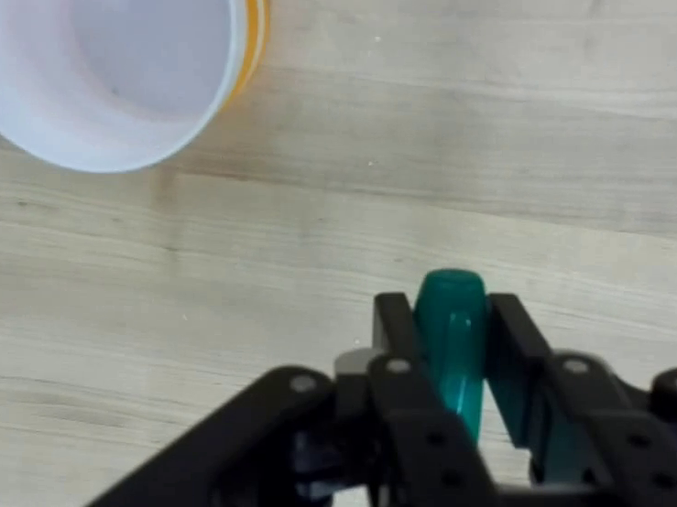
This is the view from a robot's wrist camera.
Prompt: Measure how far the surface at column 456, row 501 and the surface at column 429, row 26 are from each other. Measure in centimeters. Roughly is fine.
Response: 19

Prompt: As seen in the photo, which lies farther from the camera: the surface at column 37, row 469 or the surface at column 130, row 219?
Response: surface at column 37, row 469

Prompt: For the log: distance between the surface at column 260, row 118 and the surface at column 37, row 469 (centimeters)? Roughly is fine.
Response: 19

Prompt: Which has the lower depth value, the surface at column 429, row 26 or the surface at column 7, row 0?
Response: surface at column 7, row 0

Prompt: Compared to the surface at column 456, row 501, how much farther from the lens is the surface at column 577, row 252 (centimeters)? Roughly is fine.
Response: 17

